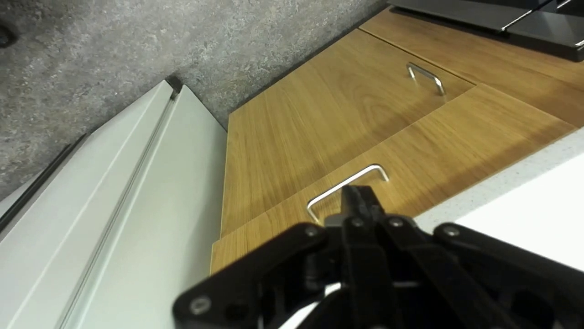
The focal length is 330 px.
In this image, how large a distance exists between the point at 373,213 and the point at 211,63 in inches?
40.33

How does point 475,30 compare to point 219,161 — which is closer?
point 475,30

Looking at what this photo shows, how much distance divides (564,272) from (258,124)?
0.769 meters

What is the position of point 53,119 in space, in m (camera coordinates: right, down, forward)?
(-0.776, -0.149, 1.083)

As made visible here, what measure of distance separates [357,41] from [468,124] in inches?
21.11

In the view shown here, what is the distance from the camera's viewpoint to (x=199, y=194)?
2.374 feet

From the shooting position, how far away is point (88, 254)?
40.6cm

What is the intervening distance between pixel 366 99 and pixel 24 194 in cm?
79.0

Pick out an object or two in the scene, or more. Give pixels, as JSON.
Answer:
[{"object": "handle", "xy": [335, 188]}]

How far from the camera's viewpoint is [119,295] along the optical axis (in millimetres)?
404

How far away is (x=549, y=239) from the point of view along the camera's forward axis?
1.107 feet

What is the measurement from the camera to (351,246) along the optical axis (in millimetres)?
104

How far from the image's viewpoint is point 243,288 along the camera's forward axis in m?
0.092

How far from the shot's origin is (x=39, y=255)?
39.8 cm

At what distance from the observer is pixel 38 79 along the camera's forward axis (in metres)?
1.021

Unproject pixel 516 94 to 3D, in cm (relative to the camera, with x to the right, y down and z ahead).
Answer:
(27.9, -8.8, 41.9)

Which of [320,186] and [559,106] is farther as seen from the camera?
[320,186]

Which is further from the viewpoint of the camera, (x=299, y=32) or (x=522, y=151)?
(x=299, y=32)
